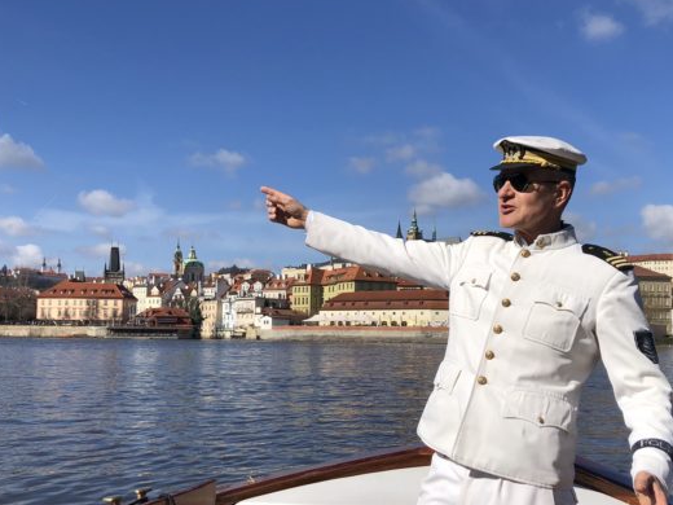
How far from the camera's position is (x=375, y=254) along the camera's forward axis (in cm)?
256

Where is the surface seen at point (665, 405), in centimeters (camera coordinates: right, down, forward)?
(92, 43, 195)

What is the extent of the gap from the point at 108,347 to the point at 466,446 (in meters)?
79.6

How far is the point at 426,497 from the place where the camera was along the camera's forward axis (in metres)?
2.25

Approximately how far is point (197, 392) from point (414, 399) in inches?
330

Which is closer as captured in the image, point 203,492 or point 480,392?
point 480,392

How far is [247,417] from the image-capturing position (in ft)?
63.8

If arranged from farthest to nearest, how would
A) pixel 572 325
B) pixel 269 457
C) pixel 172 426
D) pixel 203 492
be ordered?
pixel 172 426 → pixel 269 457 → pixel 203 492 → pixel 572 325

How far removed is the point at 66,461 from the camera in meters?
12.4

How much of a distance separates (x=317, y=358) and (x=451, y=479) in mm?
56712

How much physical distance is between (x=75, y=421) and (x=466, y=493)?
17.7 m

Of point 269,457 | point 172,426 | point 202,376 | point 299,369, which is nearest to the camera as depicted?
point 269,457

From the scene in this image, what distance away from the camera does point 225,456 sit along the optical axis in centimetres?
1325

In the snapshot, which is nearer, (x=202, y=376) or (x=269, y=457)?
(x=269, y=457)

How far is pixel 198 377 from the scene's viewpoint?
116 ft

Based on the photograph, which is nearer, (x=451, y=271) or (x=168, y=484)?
(x=451, y=271)

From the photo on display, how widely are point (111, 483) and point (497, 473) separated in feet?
32.6

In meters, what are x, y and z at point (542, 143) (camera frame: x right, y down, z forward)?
(0.67, -0.35, 2.32)

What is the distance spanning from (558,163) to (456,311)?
599 mm

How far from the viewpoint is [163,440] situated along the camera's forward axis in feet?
49.7

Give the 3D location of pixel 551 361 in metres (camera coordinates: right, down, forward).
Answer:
(0.67, 0.34, 2.18)

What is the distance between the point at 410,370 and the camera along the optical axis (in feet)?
138

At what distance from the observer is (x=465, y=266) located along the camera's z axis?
2.52m
